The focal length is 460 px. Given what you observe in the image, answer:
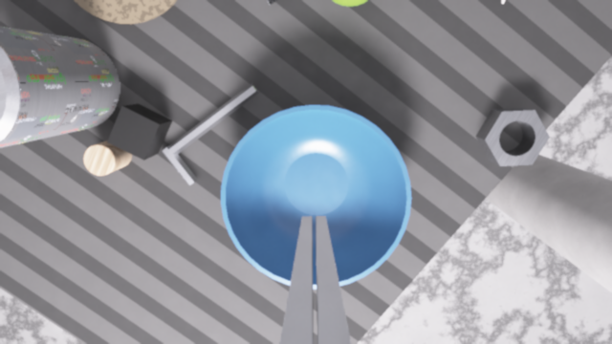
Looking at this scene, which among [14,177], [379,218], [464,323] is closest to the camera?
[379,218]

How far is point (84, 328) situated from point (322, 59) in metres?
0.295

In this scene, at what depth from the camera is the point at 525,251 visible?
1.265 metres

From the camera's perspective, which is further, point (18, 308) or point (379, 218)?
point (18, 308)

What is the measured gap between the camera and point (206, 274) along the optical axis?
36.8cm

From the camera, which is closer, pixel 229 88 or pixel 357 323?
pixel 229 88

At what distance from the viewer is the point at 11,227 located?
1.200 ft

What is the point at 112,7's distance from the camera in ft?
1.064

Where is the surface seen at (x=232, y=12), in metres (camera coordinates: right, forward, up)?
(-0.052, 0.326, 0.114)

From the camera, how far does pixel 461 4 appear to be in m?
0.320

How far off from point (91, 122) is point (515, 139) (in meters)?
0.307

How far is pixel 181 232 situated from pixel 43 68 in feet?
0.530

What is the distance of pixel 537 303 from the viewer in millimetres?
1295

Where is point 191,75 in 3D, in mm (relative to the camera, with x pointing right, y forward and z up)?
(-84, 336, 71)

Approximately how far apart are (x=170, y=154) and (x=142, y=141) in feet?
0.090

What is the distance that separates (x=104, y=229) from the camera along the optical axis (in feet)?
1.192

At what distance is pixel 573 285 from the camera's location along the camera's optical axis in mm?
1280
